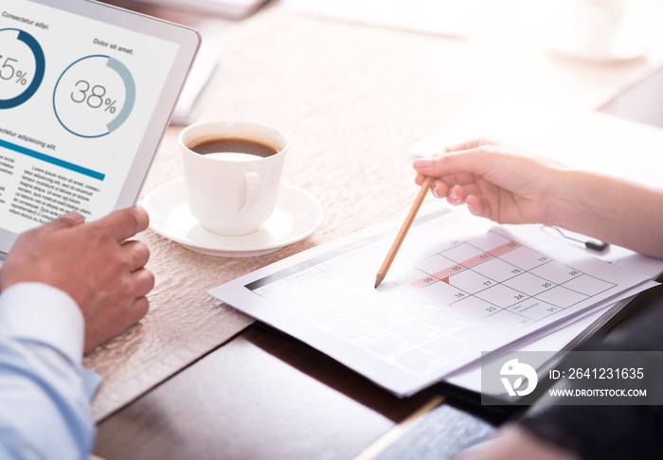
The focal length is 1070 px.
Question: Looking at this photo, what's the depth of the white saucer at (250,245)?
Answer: ~847 millimeters.

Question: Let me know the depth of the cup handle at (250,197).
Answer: ~830 millimeters.

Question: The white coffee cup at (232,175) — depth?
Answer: ~825 millimeters.

